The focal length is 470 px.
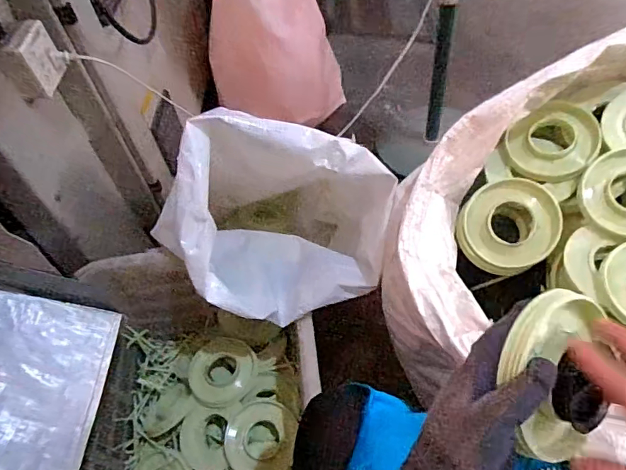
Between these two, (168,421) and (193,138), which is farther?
(168,421)

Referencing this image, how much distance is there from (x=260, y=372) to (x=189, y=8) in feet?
2.98

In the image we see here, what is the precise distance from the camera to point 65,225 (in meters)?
0.90

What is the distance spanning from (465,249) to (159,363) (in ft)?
2.34

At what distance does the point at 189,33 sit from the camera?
1216mm

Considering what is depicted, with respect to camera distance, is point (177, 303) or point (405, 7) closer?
point (177, 303)

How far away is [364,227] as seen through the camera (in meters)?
0.80

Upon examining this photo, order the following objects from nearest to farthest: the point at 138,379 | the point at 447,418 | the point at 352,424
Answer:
the point at 447,418, the point at 352,424, the point at 138,379

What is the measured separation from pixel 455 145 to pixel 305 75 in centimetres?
77.2

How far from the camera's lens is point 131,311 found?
100.0 cm

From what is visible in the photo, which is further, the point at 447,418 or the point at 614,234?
the point at 614,234

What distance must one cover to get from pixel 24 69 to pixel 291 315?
22.41 inches

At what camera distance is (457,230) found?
0.71 m

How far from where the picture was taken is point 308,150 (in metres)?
0.72

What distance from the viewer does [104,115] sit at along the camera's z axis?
0.90m

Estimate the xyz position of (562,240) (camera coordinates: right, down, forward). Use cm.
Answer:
(36.3, 0.8, 68.5)

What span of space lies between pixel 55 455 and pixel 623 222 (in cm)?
87.8

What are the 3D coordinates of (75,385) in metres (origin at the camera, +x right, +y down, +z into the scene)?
(-0.390, 0.248, 0.773)

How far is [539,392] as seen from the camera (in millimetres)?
310

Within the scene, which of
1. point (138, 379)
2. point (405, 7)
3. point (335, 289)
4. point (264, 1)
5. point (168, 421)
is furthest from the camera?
point (405, 7)

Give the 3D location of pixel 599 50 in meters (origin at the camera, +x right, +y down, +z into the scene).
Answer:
(0.390, -0.251, 0.640)

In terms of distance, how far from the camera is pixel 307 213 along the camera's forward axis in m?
1.20

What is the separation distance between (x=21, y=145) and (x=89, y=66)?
17.8 cm
